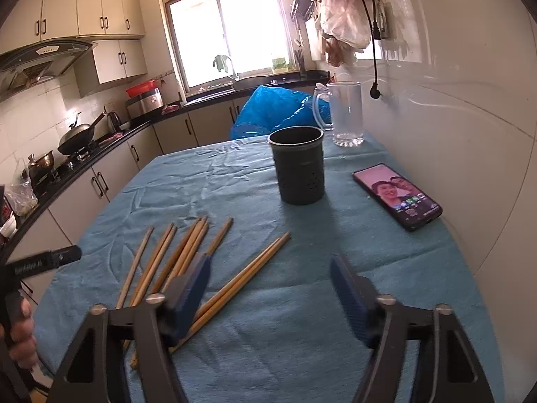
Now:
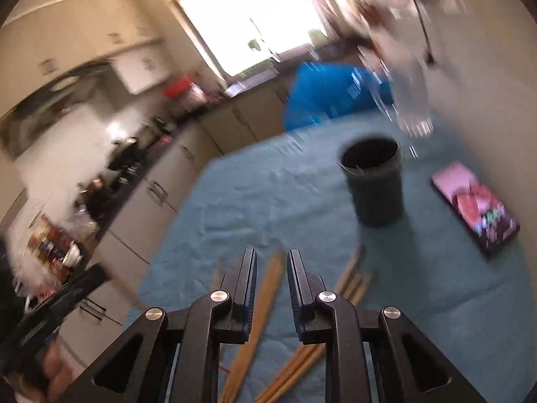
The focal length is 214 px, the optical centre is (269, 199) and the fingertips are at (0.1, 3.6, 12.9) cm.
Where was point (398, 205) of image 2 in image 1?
[320, 189]
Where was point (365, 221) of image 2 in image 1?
[287, 199]
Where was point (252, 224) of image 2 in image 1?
[185, 201]
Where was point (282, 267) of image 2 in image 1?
[204, 232]
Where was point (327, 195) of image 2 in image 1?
[256, 183]
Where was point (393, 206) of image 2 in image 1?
[315, 187]
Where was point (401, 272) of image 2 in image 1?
[318, 237]
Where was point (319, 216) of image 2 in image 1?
[247, 196]
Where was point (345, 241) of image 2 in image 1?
[268, 215]
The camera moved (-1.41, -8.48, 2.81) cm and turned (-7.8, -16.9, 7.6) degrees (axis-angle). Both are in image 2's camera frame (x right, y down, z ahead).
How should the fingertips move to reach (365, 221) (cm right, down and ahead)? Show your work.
Same point in image 1: (287, 199)
Lens distortion: small
With the camera's turn undone = (287, 199) rotated by (7.8, 16.9, -7.6) degrees = (352, 161)
Disparity in y = 161 - 221 = -60 px
Pixels from centre = 161 - 199 = -38 px
Depth = (focal length * move down - pixels from centre * move ahead) / disparity = (214 * (-8.48) - (-38) * 2.81) / (-60) = (-1814.72 - (-106.78)) / (-60) = -1707.94 / (-60) = 28.5 cm
Right of the camera ≈ 13.7 cm
Down from the camera ≈ 3.0 cm
Offset = (right, down, depth) - fingertips = (13.7, 3.0, 28.5) - (0.1, 3.6, 12.9) = (13.6, -0.6, 15.6) cm
Between the fingers? no
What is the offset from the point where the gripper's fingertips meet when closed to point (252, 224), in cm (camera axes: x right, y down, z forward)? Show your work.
Same point in image 1: (185, 201)
Lens distortion: small
With the camera's turn undone = (185, 201) rotated by (7.8, 16.9, -7.6) degrees = (251, 179)
Disparity in y = 179 - 224 = -45 px
Pixels from centre = 179 - 199 = -20 px
Depth = (focal length * move down - pixels from centre * move ahead) / disparity = (214 * (-8.48) - (-20) * 2.81) / (-45) = (-1814.72 - (-56.2)) / (-45) = -1758.52 / (-45) = 39.1 cm
Right of the camera = (x - centre x) * depth / focal length = (252 - 269) * 39.1 / 214 = -3.1 cm
Down from the camera = (y - centre y) * depth / focal length = (224 - 199) * 39.1 / 214 = 4.6 cm
Offset = (right, down, depth) - fingertips = (-3.1, 4.6, 39.1) - (0.1, 3.6, 12.9) = (-3.2, 1.0, 26.2) cm
Between the fingers? no
